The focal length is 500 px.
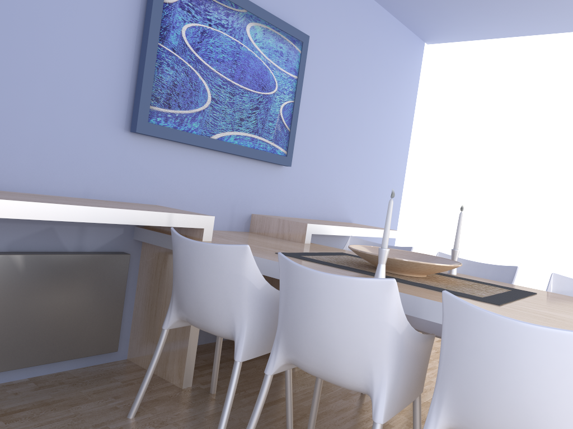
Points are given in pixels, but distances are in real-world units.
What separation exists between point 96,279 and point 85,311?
156mm

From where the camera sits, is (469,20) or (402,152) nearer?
(469,20)

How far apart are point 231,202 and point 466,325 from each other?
206 centimetres

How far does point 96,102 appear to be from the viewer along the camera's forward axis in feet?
7.67

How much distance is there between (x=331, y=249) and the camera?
111 inches

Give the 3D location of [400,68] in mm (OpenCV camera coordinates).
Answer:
(1063, -1359, 4610)

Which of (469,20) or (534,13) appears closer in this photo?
(534,13)

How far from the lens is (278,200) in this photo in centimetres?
348

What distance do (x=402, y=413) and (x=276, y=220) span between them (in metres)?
1.33

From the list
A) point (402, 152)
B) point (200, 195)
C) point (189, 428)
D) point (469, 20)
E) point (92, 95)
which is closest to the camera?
point (189, 428)

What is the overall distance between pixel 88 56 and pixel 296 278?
150 cm

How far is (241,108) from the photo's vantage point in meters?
2.98

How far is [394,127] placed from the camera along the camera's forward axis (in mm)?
4669

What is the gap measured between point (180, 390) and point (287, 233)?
1.14 m

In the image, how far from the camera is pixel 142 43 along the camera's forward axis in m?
2.45

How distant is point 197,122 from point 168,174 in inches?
13.0

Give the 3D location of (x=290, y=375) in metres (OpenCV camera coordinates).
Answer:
(0.02, 0.67, 2.06)

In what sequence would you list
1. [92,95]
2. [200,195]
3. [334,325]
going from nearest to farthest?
1. [334,325]
2. [92,95]
3. [200,195]

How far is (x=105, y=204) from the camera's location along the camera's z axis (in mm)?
2152

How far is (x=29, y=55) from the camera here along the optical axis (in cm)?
208

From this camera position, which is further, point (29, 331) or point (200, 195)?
point (200, 195)

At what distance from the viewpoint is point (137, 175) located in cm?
256

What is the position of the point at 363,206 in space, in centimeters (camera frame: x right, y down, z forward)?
(68, -7, 441)
